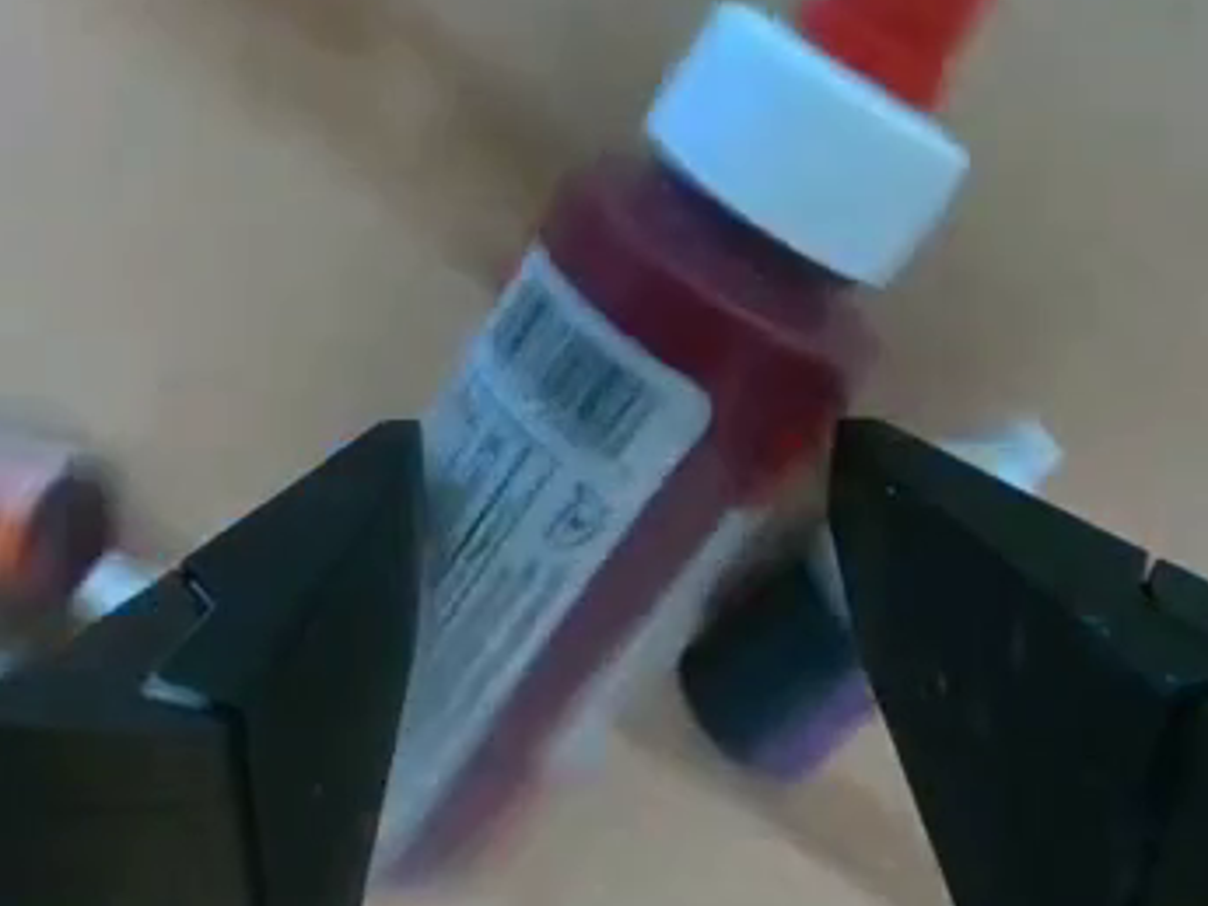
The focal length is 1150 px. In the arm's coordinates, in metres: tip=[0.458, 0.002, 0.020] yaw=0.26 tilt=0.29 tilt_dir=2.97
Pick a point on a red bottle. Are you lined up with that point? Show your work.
Red bottle: at (635, 421)
Where the gripper would land: (657, 486)
Gap right in the image ≈ 0.002 m
Gap up in the image ≈ 0.014 m
Image right, in the arm's axes = (cos(yaw), sin(yaw)) = (cos(0.26), sin(0.26)) = (0.966, 0.257)
Image up, in the arm's axes = (-sin(yaw), cos(yaw)) = (-0.257, 0.966)
Move = gap right × image right + gap up × image up = 0.002 × (0.966, 0.257) + 0.014 × (-0.257, 0.966) = (-0.002, 0.014) m
New position = tip + move = (0.458, 0.002) + (-0.002, 0.014) = (0.456, 0.016) m
Distance to move = √((-0.002)² + 0.014²) = 0.014 m
Lined up (within 0.02 m)? 0.014 < 0.02, so yes
